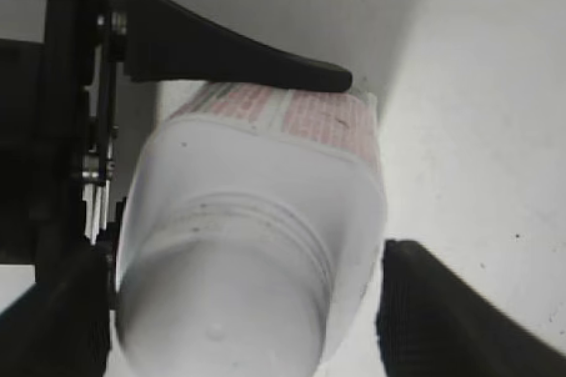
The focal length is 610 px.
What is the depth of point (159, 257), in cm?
10.9
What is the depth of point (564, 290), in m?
0.226
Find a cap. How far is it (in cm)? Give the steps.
Position in the image: (220, 340)
Edges: (116, 317), (325, 317)
Apparent size = 325 - 116 = 209 px
True size: about 3.8 cm
Distance from the camera = focal length * true size / apparent size = 610 * 3.8 / 209 = 11.1 cm
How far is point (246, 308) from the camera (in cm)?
10.7
